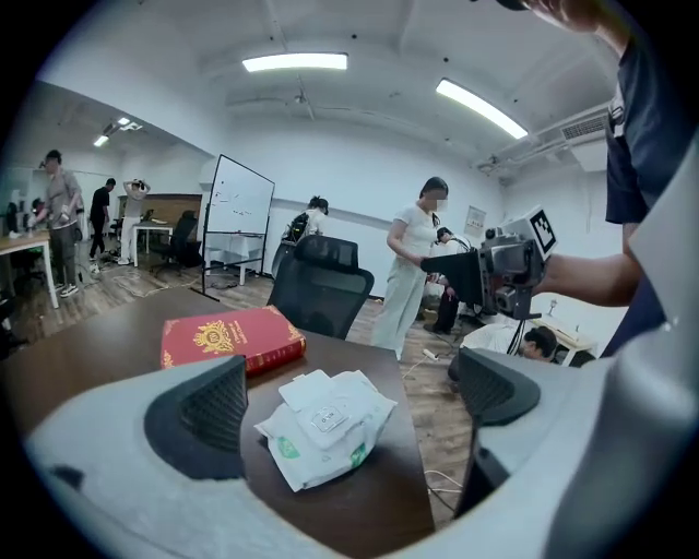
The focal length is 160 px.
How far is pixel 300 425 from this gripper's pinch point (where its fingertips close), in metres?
0.181

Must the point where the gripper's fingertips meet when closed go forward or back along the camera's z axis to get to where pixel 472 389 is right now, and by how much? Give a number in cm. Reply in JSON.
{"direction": "back", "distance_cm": 3.3}

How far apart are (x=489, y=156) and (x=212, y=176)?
5084mm

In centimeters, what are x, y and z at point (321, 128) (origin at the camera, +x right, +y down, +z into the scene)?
(-56.7, -262.9, 231.2)

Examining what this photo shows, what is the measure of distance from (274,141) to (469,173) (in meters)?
3.699

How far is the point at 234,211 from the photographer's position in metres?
1.859

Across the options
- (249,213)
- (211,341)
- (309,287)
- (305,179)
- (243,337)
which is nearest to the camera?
(211,341)

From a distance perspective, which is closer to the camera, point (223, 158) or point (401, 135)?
point (223, 158)

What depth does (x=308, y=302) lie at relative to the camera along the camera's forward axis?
0.793 metres

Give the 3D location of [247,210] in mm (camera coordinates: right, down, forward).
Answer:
(-1571, -984, 2101)

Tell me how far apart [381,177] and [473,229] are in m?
2.029

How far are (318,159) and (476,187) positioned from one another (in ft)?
9.930

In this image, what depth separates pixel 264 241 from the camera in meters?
2.769

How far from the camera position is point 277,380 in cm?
26.8

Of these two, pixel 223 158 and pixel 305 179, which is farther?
pixel 305 179

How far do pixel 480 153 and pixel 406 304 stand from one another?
3017 millimetres

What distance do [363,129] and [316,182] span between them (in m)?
1.294

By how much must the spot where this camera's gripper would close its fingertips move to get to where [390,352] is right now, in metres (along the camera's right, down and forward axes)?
(0.096, 0.161, 0.329)

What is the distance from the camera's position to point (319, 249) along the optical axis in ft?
2.791

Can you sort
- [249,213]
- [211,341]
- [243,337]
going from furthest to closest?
[249,213]
[243,337]
[211,341]

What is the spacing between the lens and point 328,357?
36.9cm

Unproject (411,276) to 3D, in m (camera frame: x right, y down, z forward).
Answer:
(0.451, 0.001, 1.257)

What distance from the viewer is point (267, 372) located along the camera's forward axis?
0.277 metres

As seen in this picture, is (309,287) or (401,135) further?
(401,135)

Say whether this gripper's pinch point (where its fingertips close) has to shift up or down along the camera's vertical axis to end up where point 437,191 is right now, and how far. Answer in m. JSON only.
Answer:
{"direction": "up", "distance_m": 0.719}

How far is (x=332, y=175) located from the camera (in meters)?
2.532

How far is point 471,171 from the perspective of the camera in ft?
8.176
